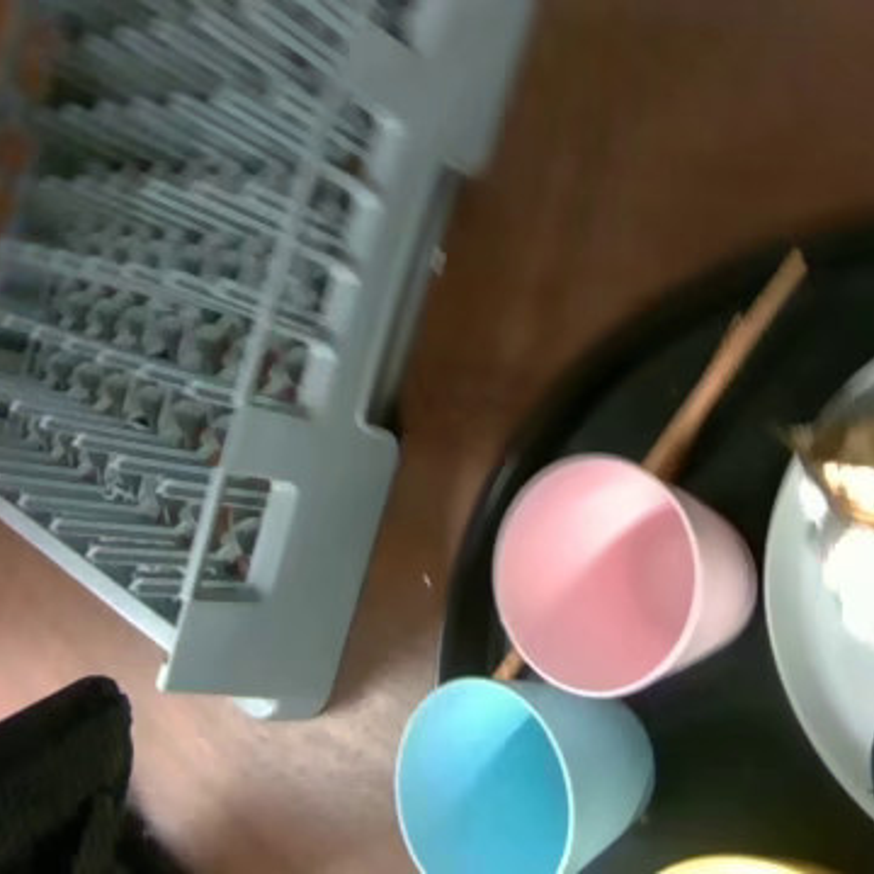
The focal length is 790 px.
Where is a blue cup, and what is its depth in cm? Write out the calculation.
Position in the image: (523, 756)
Endpoints: (396, 775), (651, 775)
Apparent span = 651 - 396 = 255 px
Physical span ~ 9.8 cm
Depth = focal length * physical span / apparent span = 790 * 9.8 / 255 = 30.4 cm
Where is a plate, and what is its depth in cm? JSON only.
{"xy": [841, 676], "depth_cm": 27.9}
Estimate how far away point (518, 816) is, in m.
0.308
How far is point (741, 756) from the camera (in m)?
0.300
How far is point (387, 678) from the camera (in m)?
0.420
